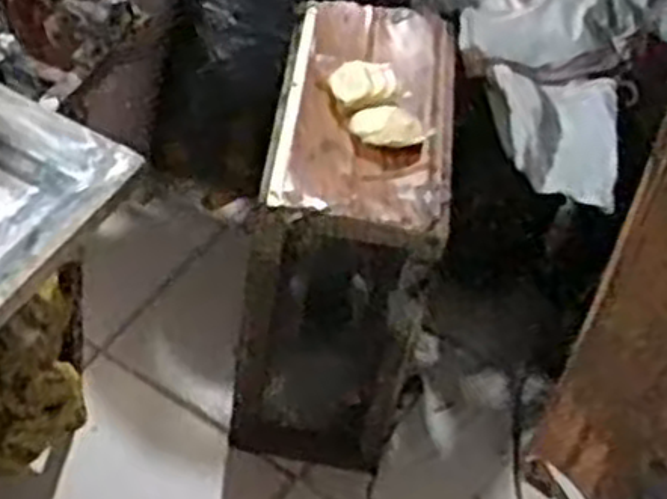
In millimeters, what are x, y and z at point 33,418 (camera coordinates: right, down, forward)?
(-406, 229, 1451)

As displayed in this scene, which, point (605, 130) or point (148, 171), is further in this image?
point (148, 171)

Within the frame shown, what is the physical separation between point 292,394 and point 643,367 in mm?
522

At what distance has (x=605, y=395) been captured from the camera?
169.3 cm

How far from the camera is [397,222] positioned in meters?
1.380

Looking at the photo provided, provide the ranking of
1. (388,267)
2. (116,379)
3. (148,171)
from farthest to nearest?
1. (148,171)
2. (116,379)
3. (388,267)

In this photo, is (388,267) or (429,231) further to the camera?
(388,267)

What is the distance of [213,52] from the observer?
1974 millimetres

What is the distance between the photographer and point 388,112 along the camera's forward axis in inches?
58.95

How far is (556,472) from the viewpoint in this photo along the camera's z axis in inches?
70.40

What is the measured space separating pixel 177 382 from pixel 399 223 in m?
1.463

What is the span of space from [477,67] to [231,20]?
0.456 m

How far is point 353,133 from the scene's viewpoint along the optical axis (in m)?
1.476

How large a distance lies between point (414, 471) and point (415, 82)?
2.140ft

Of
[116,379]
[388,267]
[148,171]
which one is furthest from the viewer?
[148,171]

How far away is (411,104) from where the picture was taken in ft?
5.078

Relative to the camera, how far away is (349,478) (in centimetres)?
175.0

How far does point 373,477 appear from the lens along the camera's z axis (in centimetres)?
175.2

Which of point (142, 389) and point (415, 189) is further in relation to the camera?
point (142, 389)

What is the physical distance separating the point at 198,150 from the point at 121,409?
0.539m

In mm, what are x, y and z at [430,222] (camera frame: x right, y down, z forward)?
(120, -36, 1377)

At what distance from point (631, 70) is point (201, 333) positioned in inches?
50.20

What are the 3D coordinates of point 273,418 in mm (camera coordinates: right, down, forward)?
(-98, 269, 1762)
